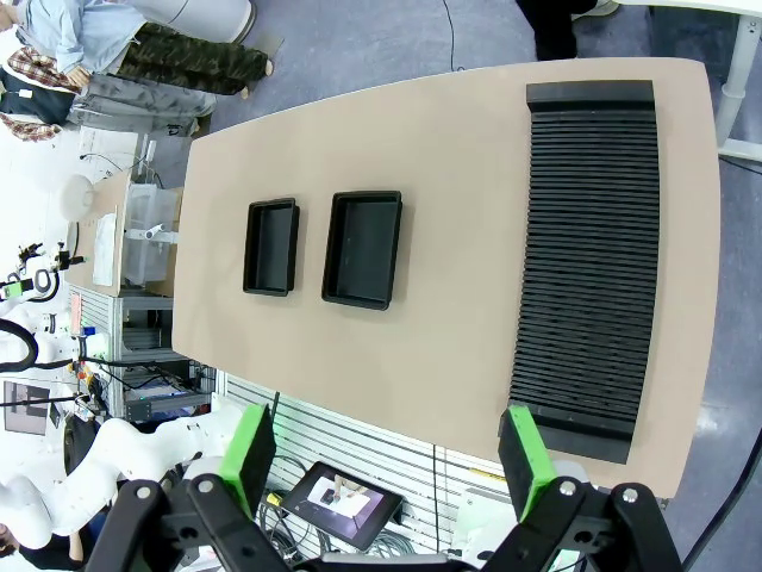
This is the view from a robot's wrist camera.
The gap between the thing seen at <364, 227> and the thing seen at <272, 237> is 4 inches.
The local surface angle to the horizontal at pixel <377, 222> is 1°.
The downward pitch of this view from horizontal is 55°.
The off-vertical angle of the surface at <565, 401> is 85°.
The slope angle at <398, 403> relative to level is 0°.
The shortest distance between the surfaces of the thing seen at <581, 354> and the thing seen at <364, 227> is 8 inches.
